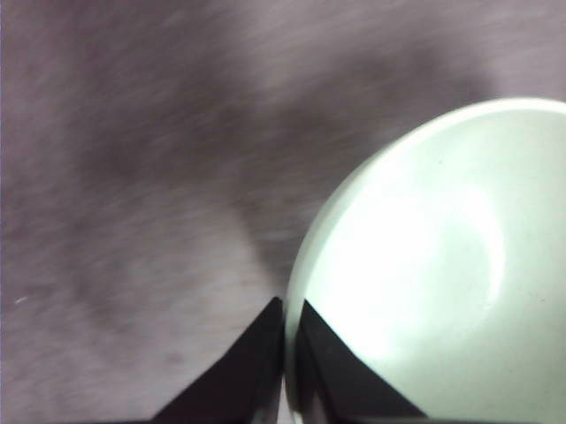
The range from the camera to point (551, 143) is 13.2 cm.
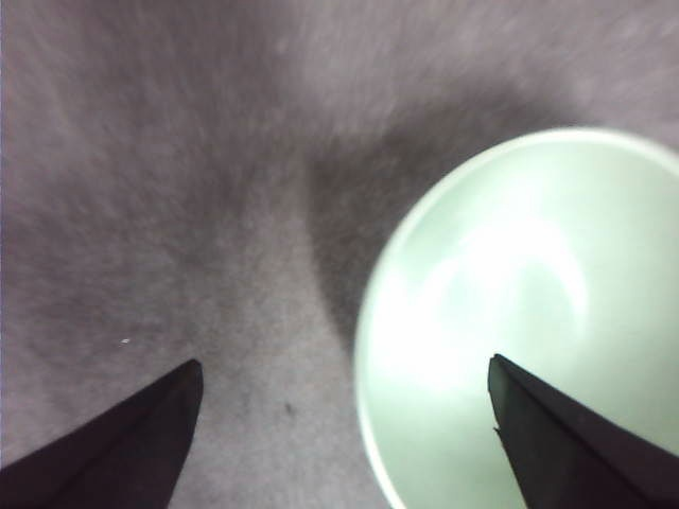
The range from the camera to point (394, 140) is 18.9 cm.
